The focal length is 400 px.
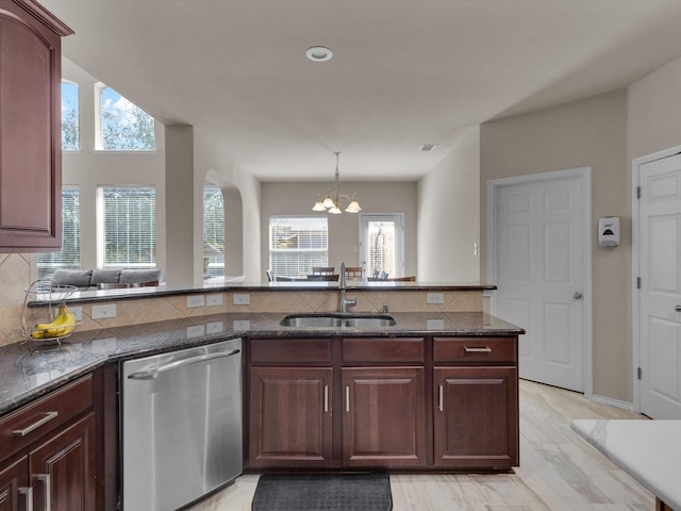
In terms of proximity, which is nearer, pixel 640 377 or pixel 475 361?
pixel 475 361

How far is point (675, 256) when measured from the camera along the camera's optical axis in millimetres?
2795

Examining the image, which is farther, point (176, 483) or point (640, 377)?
point (640, 377)

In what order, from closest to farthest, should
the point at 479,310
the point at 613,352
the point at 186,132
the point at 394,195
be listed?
1. the point at 479,310
2. the point at 613,352
3. the point at 186,132
4. the point at 394,195

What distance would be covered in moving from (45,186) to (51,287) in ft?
1.94

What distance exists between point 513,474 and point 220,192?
19.2 feet

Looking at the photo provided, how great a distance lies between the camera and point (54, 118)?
167 cm

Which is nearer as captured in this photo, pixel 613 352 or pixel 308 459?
pixel 308 459

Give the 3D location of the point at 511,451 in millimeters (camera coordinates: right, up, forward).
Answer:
(928, -1067, 2156)

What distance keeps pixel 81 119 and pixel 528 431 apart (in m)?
7.90

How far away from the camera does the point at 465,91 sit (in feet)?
10.6

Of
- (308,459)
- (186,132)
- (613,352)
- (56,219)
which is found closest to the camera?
(56,219)

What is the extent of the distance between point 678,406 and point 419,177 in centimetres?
524

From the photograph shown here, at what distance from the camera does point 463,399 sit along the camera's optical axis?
2.15 metres

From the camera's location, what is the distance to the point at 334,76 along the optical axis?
2.98m

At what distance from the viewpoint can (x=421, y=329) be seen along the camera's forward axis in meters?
2.16

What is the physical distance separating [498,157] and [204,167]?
10.4ft

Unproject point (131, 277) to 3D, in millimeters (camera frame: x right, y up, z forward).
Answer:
(-2970, -310, 5637)

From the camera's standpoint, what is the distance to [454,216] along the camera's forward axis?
509 centimetres

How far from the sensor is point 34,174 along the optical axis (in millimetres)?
1564

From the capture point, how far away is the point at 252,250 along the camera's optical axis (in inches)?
275

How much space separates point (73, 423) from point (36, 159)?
103 cm

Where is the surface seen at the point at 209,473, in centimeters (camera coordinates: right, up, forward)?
(-66, -109, 199)
